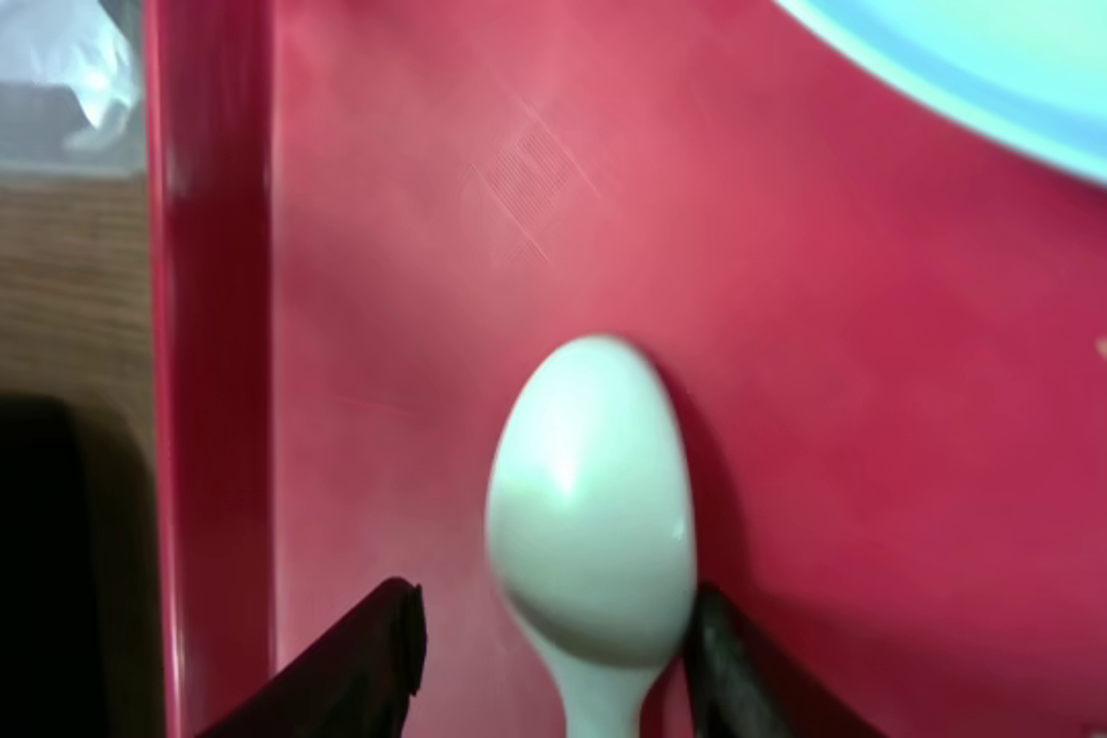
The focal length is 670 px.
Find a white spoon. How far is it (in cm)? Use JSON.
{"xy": [589, 493], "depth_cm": 8.7}
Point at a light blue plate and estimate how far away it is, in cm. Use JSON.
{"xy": [1073, 78], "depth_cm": 6.8}
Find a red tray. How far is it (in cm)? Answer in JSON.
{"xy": [470, 181], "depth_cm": 10.8}
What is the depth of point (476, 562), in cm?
11.5
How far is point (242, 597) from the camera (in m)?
0.137
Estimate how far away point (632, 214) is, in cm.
9.6
